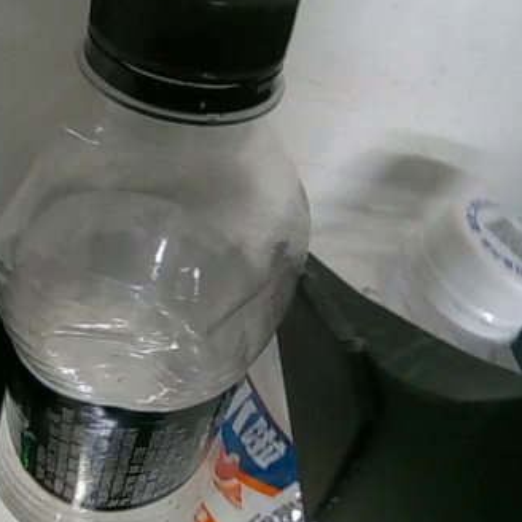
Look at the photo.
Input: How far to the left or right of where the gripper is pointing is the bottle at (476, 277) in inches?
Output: Right by 2.8 in.
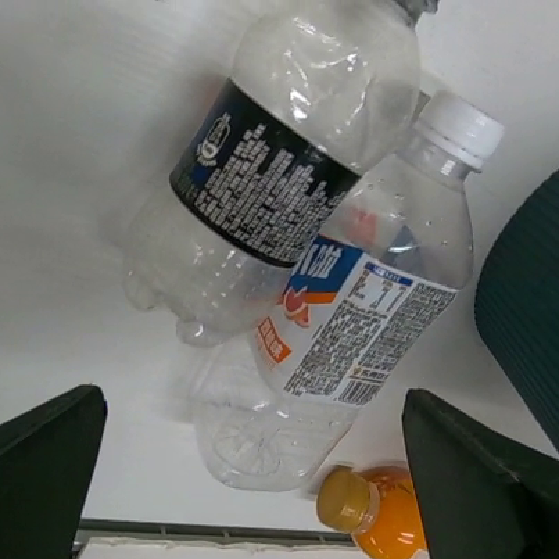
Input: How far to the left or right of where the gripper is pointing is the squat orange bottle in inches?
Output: Right by 2.8 in.
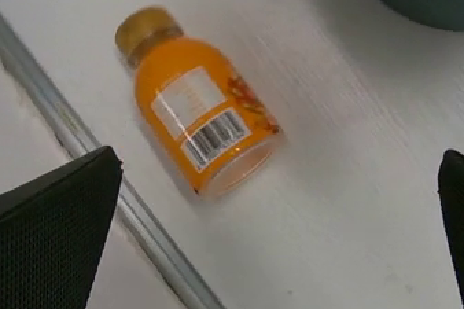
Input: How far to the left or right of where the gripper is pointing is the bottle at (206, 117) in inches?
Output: Left by 1.8 in.
